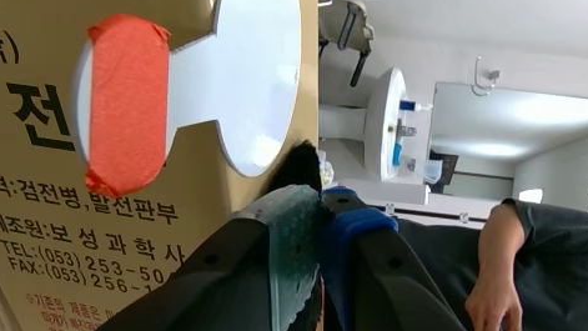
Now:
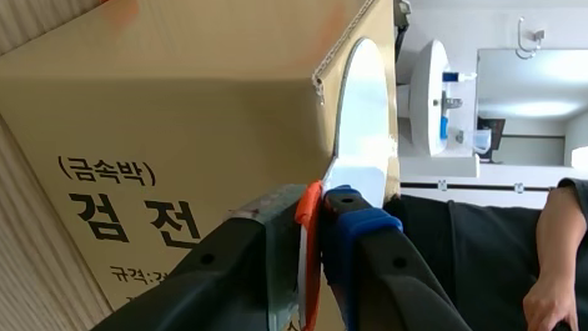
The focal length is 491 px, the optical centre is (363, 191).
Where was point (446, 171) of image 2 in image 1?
[395, 196]
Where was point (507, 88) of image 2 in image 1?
[461, 124]
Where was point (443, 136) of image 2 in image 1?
[396, 163]
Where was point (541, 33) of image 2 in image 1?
[496, 72]
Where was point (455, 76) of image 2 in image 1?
[411, 105]
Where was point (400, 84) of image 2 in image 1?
[357, 107]
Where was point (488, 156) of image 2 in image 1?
[439, 188]
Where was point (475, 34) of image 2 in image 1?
[434, 67]
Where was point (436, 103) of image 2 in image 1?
[391, 129]
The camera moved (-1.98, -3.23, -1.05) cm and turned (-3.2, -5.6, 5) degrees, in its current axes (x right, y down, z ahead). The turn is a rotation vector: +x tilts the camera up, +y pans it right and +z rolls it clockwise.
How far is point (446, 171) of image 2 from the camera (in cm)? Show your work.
Match in image 1: (395, 196)
Lens distortion: small
Corrected for the turn = (395, 196) rotated by (3.2, 5.6, -5) degrees = (443, 164)
Parallax in y = 164 - 171 = -7 px, too small to triangulate
Depth ~ 230.8 cm
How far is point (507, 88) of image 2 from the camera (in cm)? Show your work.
Match in image 1: (461, 124)
Lens distortion: small
Corrected for the turn = (461, 124) rotated by (3.2, 5.6, -5) degrees = (506, 83)
Parallax in y = 83 - 88 = -5 px, too small to triangulate
Depth ~ 268.4 cm
